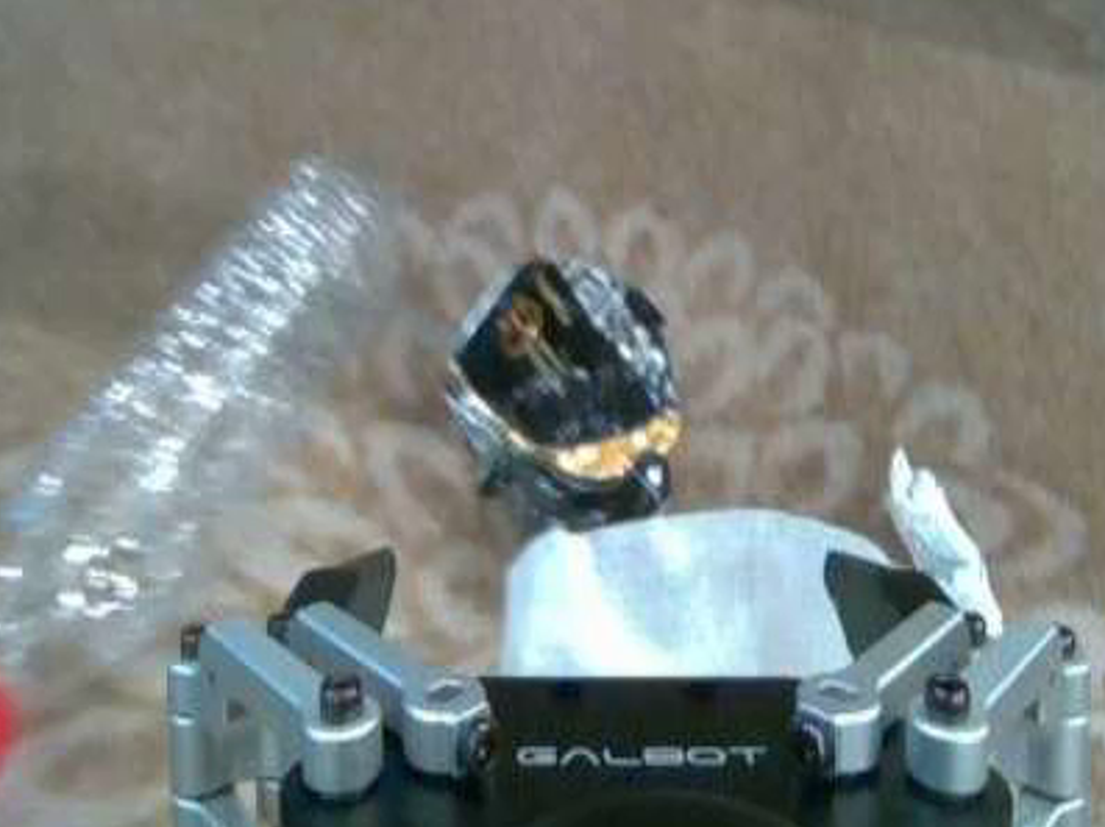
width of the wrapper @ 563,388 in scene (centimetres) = 9.4
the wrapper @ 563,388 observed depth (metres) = 0.357
